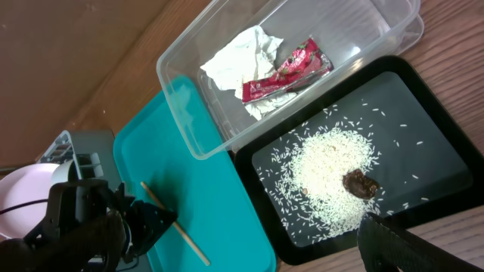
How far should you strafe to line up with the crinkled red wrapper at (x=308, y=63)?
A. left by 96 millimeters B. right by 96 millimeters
B.
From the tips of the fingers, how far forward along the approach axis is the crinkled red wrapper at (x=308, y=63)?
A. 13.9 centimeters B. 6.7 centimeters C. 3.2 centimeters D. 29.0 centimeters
D.
